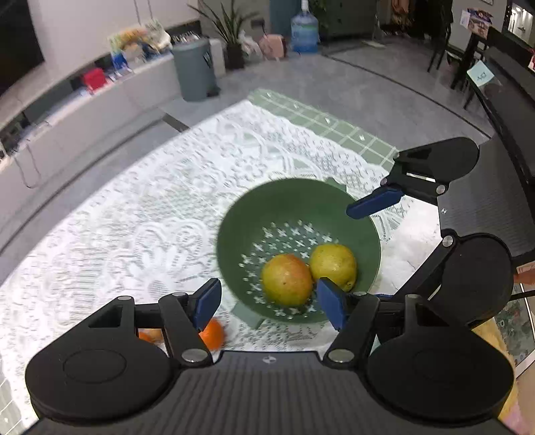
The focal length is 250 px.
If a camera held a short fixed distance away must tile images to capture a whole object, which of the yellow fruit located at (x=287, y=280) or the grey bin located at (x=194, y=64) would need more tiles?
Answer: the grey bin
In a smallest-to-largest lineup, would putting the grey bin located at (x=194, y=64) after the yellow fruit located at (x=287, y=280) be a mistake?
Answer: no
